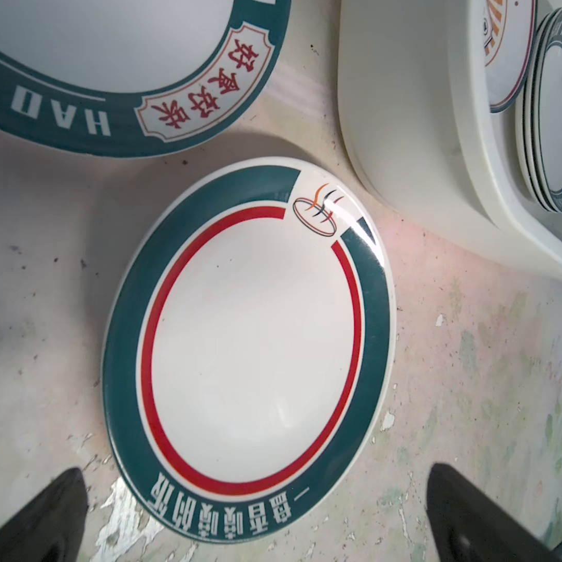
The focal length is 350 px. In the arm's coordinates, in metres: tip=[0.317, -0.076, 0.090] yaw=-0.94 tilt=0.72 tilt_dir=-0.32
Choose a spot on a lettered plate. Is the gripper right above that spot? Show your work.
Lettered plate: at (508, 10)
Going straight down, the gripper lands at: (156, 394)
Error right in the picture ≈ 0.294 m
Error up in the picture ≈ 0.243 m
Picture right, in the arm's axes = (cos(yaw), sin(yaw)) = (cos(-0.94), sin(-0.94)) = (0.590, -0.808)
Picture up, in the arm's axes = (-sin(yaw), cos(yaw)) = (0.808, 0.590)
Move = error right * picture right + error up * picture up = 0.294 * (0.590, -0.808) + 0.243 * (0.808, 0.590) = (0.370, -0.094) m
Goal = tip + move = (0.317, -0.076) + (0.370, -0.094) = (0.687, -0.170) m
Distance to move = sqrt(0.370^2 + (-0.094)^2) = 0.382 m
Lined up (within 0.02 m)? 0.382 >= 0.02, so no
